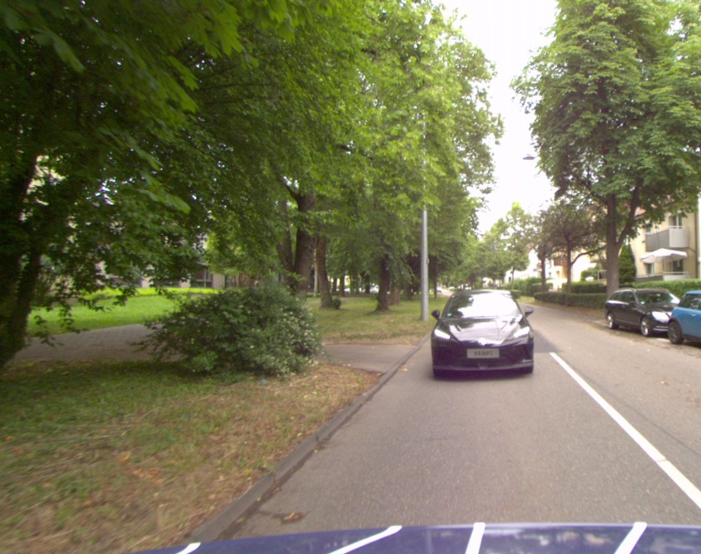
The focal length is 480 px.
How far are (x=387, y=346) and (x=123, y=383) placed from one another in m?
6.92

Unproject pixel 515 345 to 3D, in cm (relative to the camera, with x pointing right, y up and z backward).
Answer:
(288, -118, -778)

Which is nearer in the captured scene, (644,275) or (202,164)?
(202,164)

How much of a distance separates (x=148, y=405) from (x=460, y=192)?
3291 centimetres

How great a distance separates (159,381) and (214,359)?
1.01 meters

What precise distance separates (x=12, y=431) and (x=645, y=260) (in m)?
31.0

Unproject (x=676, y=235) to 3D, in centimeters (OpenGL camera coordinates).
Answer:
(2028, 267, -2557)

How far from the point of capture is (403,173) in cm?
1289

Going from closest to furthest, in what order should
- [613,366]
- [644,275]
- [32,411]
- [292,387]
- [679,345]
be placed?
[32,411] < [292,387] < [613,366] < [679,345] < [644,275]

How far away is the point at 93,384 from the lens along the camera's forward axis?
8483 mm

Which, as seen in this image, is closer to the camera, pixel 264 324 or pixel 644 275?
pixel 264 324

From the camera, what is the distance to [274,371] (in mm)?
8030

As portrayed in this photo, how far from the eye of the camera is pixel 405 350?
12.8m

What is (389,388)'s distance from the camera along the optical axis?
8.33 metres

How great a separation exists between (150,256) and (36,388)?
3.29 m

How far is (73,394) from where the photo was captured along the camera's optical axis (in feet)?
26.0

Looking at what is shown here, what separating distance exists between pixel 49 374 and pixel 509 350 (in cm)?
813

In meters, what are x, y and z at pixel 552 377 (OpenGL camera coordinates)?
(3.70, -1.85, -8.02)

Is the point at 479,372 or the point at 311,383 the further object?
the point at 311,383

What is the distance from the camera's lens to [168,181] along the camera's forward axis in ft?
24.5

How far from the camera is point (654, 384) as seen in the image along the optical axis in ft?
22.2

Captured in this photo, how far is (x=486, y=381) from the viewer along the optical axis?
811cm

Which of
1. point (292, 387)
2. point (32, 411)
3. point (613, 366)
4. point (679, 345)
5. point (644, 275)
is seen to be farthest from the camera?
point (644, 275)
